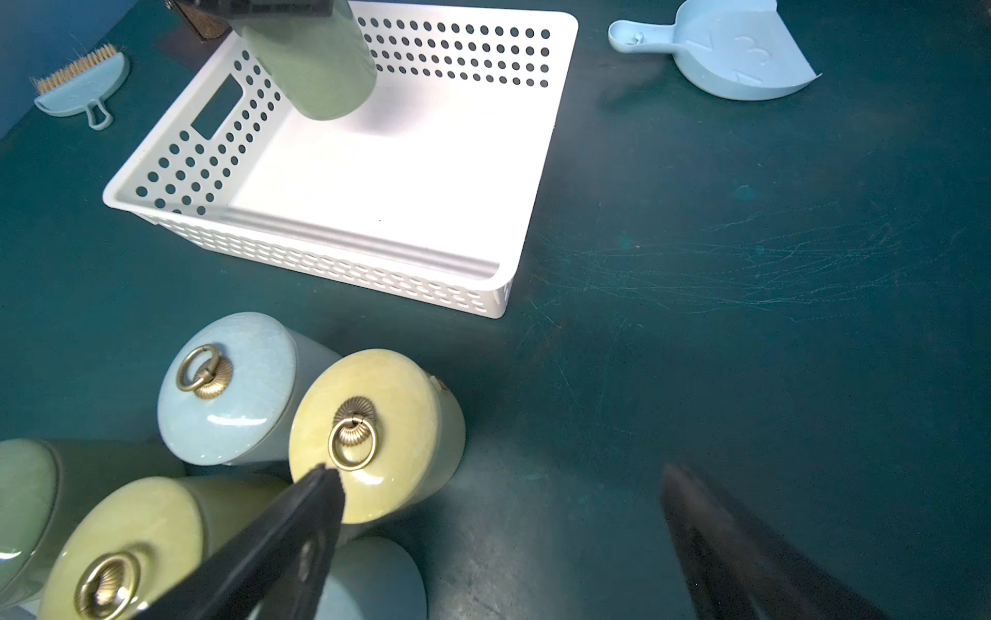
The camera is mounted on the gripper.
Along the approach direction, how far must the gripper still advance to reach the white basket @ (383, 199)?
Options: 2.918 m | 0.634 m | 1.360 m | 0.295 m
=> 0.295 m
What two moves in the plane normal to the approach direction would put the TCP in line with the white basket?
Options: 0.117 m to the left, 0.012 m up | 0.117 m to the right, 0.012 m up
=> 0.117 m to the left, 0.012 m up
For alignment with the yellow canister @ (380, 420), what lateral step should the arm take?
Options: 0.061 m to the right | 0.061 m to the left
=> 0.061 m to the left
Along the direction of approach, how far does the yellow canister @ (380, 420) lie ahead of the tips?
Options: 0.102 m | 0.146 m | 0.050 m | 0.072 m
=> 0.072 m
